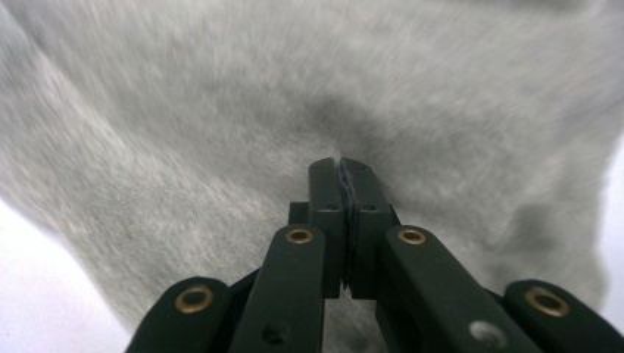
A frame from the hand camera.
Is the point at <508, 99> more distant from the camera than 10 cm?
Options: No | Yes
Yes
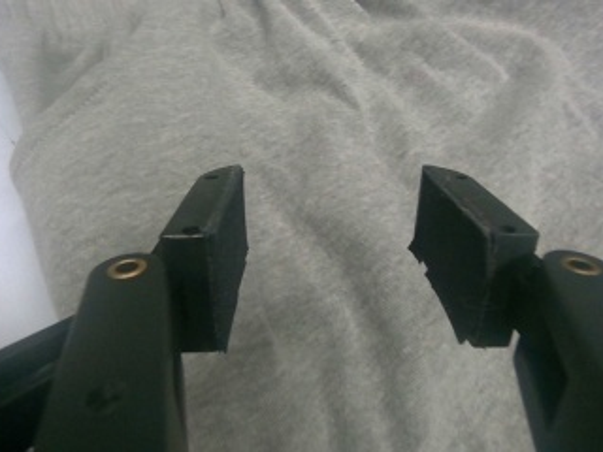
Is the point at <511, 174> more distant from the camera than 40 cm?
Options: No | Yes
No
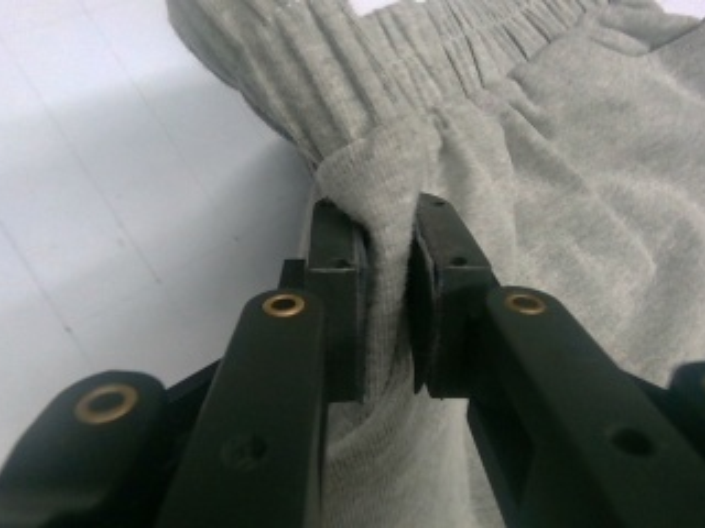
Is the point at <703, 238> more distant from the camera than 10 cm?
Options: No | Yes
Yes
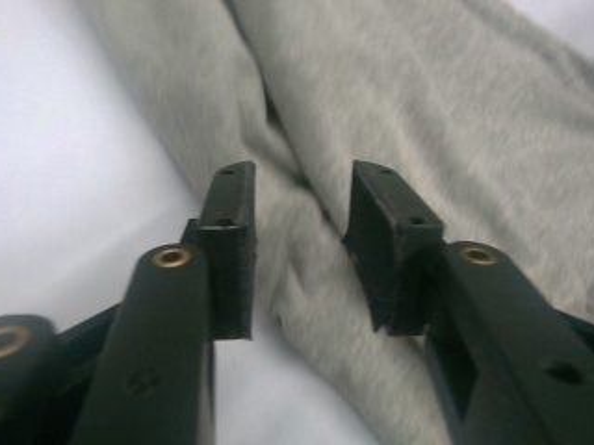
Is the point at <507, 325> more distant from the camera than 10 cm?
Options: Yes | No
No
